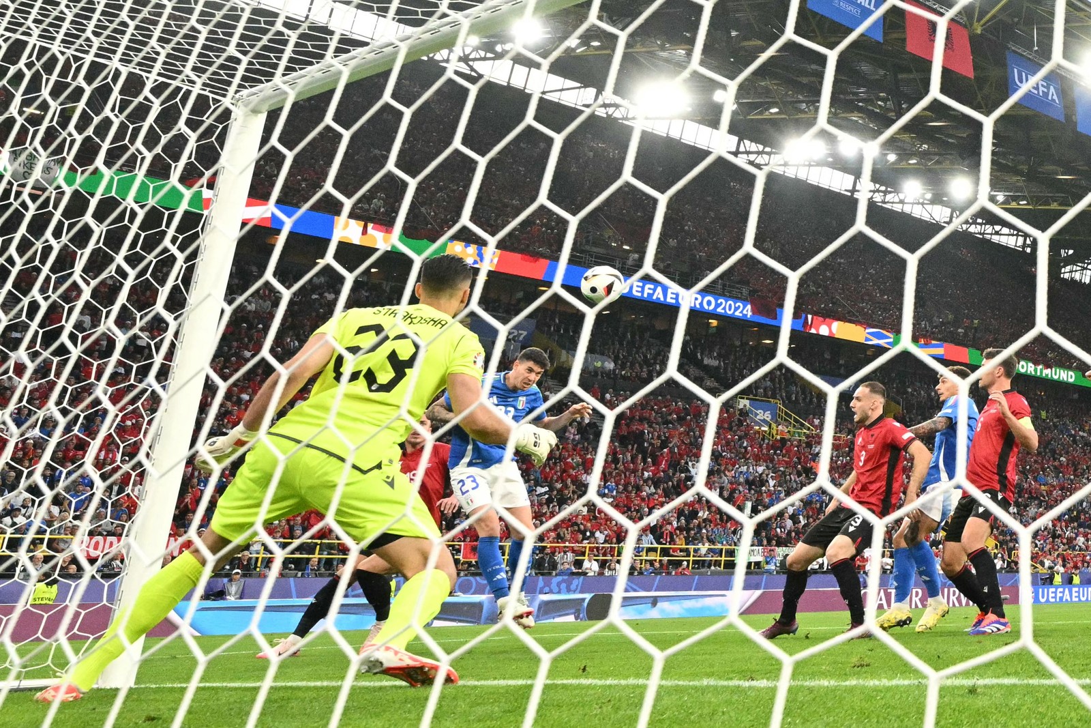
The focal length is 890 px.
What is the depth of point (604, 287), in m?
4.398
